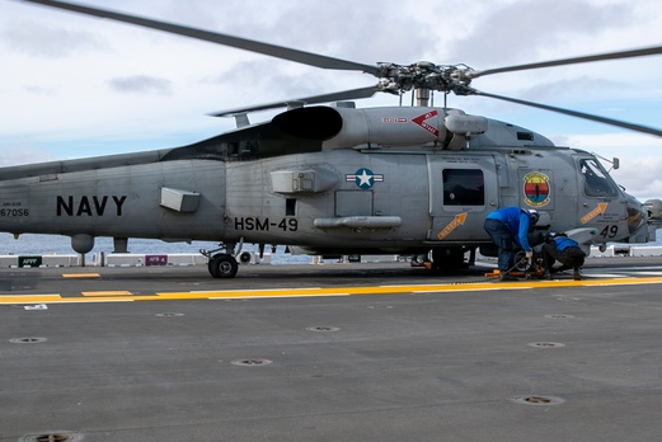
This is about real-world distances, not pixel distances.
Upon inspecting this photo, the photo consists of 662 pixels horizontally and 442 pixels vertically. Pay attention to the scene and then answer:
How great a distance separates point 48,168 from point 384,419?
42.0 ft

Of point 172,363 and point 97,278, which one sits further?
point 97,278

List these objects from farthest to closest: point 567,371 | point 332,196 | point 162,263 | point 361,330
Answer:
1. point 162,263
2. point 332,196
3. point 361,330
4. point 567,371

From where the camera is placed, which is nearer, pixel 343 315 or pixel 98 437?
pixel 98 437

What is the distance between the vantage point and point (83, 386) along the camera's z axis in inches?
238

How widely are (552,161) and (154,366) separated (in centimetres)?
1376

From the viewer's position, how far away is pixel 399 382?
6.39m

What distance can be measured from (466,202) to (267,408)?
1283 cm

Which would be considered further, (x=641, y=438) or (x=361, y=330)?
(x=361, y=330)

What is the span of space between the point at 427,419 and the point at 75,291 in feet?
32.4

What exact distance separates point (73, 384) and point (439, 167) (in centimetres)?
1256

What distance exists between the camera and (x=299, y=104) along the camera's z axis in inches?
661

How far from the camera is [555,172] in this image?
60.4ft

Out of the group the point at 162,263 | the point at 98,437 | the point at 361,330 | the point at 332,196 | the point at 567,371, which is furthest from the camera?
the point at 162,263

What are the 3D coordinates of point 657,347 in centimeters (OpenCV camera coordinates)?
(339, 130, 817)

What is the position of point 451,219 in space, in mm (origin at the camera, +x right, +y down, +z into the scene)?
(2742, -57, 17605)

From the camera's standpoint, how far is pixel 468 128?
17.5 meters

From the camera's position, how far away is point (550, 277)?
1683 cm

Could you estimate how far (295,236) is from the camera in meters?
17.2

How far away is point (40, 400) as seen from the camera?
18.3 ft

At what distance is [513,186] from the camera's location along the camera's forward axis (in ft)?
59.2

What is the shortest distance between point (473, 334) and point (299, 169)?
8437 millimetres

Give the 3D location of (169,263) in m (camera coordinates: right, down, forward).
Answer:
(-5.01, 1.31, 23.91)
